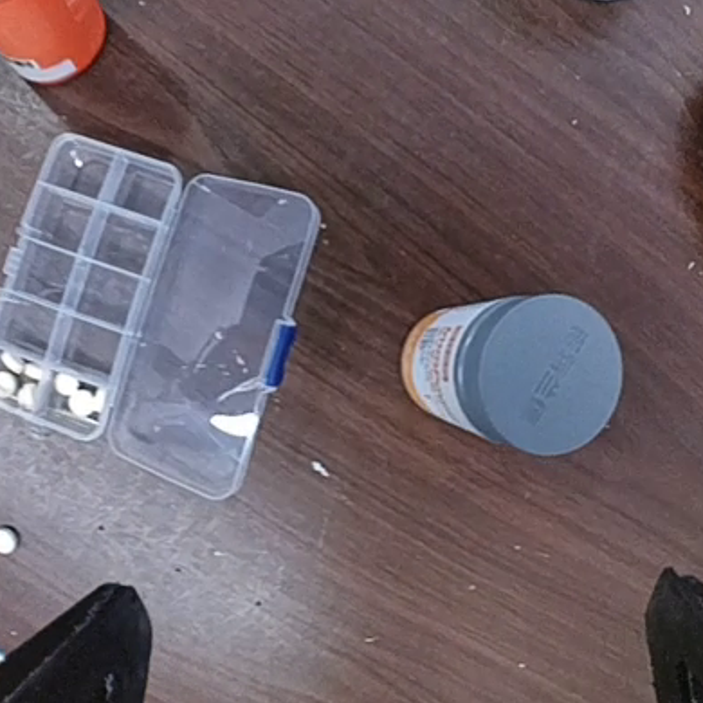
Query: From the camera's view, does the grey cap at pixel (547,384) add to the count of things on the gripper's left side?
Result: No.
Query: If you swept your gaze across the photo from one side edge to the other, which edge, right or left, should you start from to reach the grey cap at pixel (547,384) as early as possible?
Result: Right.
